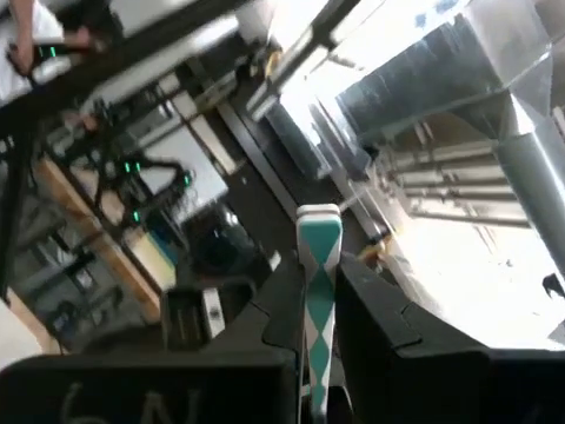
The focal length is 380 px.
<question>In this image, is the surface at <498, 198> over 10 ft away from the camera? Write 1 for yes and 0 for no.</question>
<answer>0</answer>
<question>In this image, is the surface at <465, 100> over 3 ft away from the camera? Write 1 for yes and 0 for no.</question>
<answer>1</answer>
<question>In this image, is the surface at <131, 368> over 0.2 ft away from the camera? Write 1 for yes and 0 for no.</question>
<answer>0</answer>
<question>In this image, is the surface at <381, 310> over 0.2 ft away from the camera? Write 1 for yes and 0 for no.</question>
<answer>1</answer>
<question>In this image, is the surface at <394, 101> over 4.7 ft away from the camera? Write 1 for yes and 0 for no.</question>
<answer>1</answer>
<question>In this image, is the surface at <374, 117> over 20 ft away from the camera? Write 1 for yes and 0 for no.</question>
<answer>0</answer>
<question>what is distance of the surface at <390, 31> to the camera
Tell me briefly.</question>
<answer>7 ft or so.</answer>
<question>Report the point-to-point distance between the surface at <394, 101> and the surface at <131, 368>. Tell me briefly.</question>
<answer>They're about 9 ft apart.</answer>
